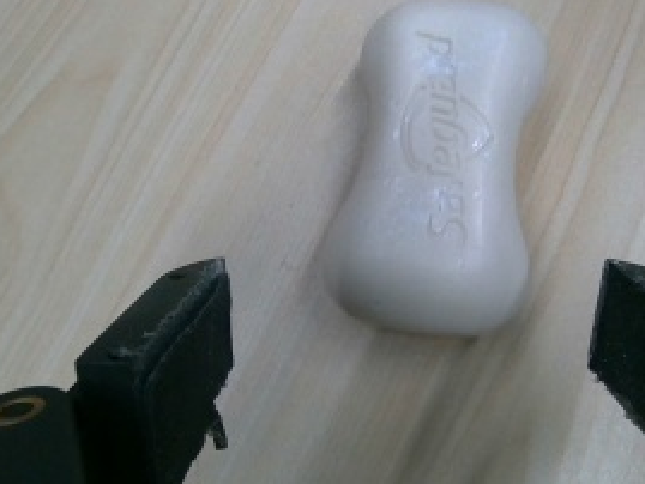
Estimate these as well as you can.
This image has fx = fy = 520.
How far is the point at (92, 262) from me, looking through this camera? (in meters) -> 0.173 m.
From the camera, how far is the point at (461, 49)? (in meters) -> 0.132 m.
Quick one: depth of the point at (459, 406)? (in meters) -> 0.139 m.
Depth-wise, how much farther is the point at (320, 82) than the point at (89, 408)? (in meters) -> 0.106 m.
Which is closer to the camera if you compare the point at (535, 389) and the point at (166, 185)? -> The point at (535, 389).
